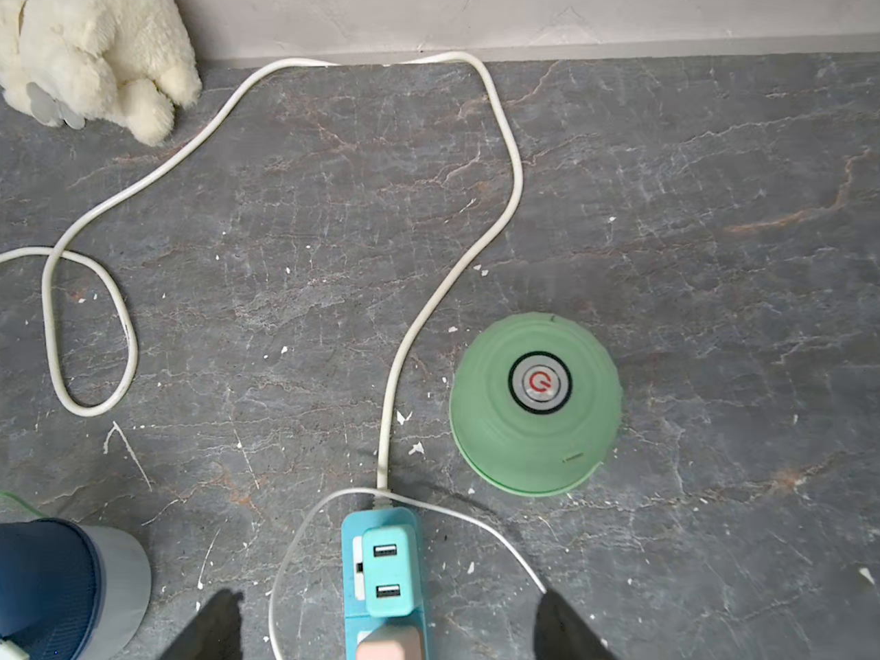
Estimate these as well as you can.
how much distance between gripper fingers and the mint green grinder -> My estimate: 0.144 m.
how much distance between gripper fingers and the teal charger plug at (390, 571) -> My estimate: 0.153 m.
